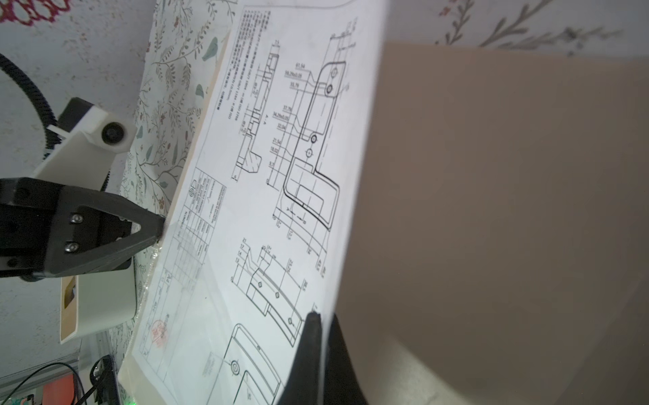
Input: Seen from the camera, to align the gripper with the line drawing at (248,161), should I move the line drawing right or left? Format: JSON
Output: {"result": "right"}
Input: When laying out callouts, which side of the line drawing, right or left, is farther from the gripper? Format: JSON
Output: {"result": "left"}
